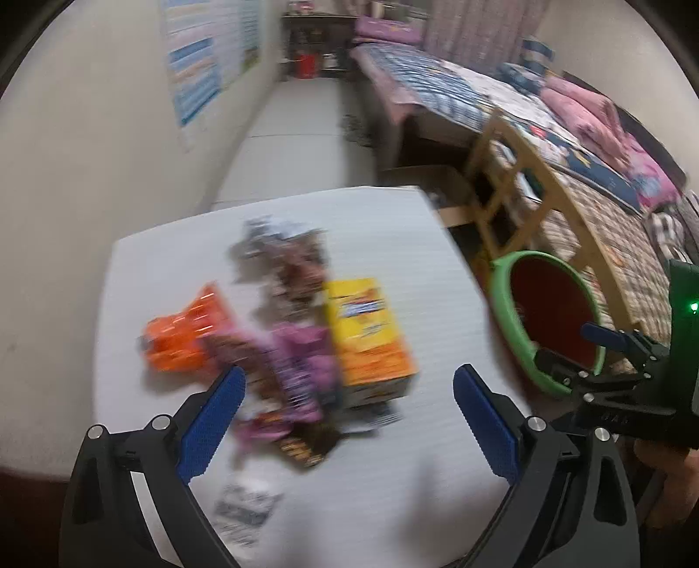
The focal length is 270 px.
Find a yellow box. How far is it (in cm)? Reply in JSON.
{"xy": [377, 363], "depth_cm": 21.4}
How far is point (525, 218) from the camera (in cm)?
58.3
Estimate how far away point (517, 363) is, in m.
0.285
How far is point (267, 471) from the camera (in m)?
0.219
